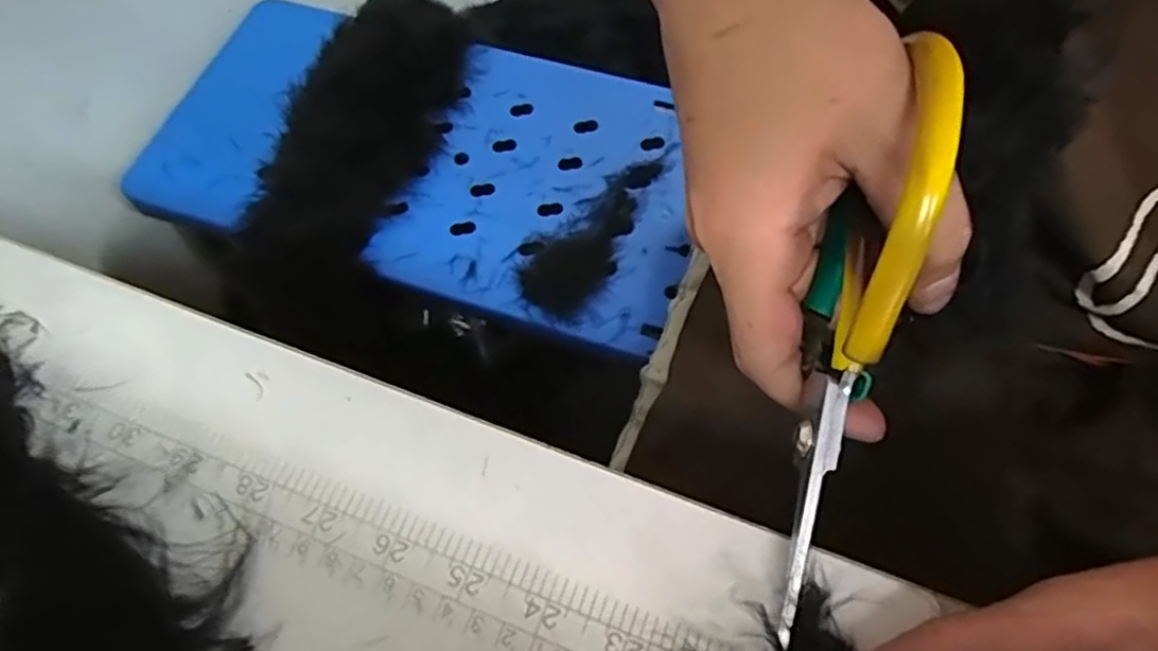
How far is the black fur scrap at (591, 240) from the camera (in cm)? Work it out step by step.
Edges: (660, 159), (529, 303)
Physical size ≈ 17.1 cm
Size in pixels = √((660 − 529)² + (303 − 159)²) = 195 px
Focal length ≈ 700 px
Distance = focal length × physical size ÷ size in pixels = 700 × 17.1 ÷ 195 = 61.4 cm
